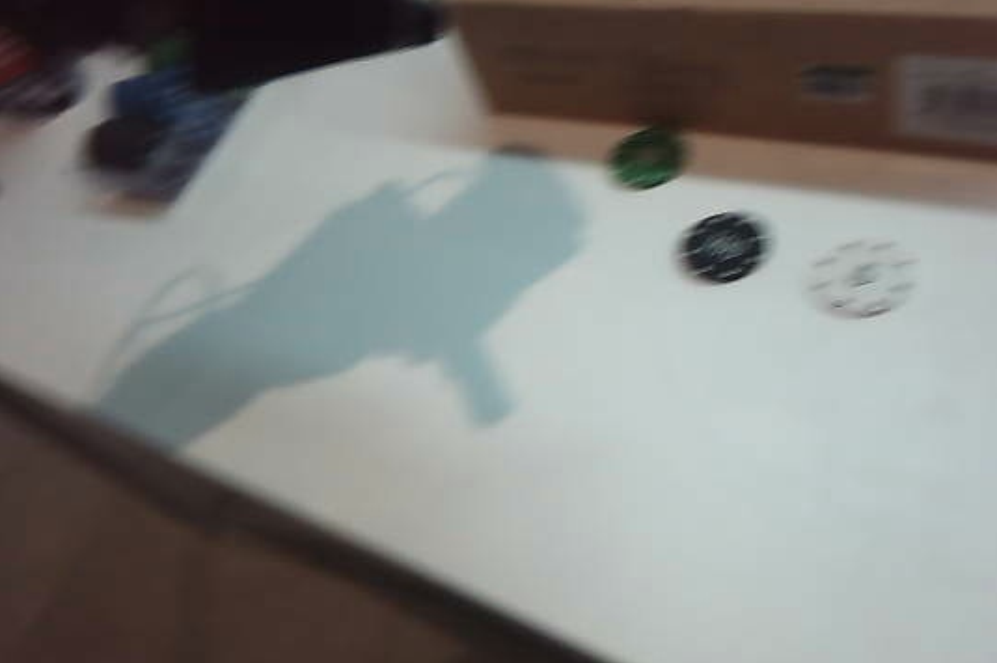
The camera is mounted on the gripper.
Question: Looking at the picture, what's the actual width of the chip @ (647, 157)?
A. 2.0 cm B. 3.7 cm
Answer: B

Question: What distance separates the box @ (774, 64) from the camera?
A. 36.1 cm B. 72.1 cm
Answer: A

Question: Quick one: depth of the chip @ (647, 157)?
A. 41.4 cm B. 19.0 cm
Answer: A

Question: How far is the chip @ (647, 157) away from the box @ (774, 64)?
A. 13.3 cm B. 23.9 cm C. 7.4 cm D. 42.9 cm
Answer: C

